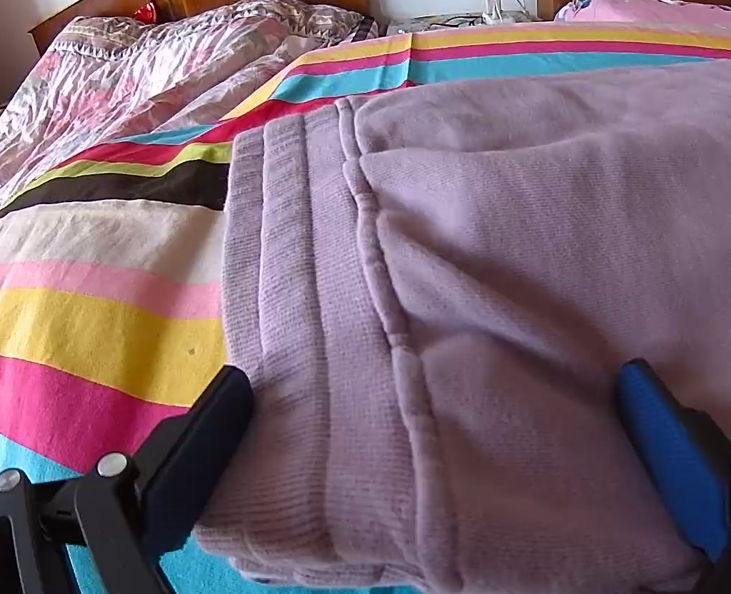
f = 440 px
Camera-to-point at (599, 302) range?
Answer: 11 cm
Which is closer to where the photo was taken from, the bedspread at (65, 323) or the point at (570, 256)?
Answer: The point at (570, 256)
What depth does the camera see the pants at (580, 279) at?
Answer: 11 cm
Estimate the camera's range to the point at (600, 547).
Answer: 7 cm
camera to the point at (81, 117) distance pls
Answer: 111 cm
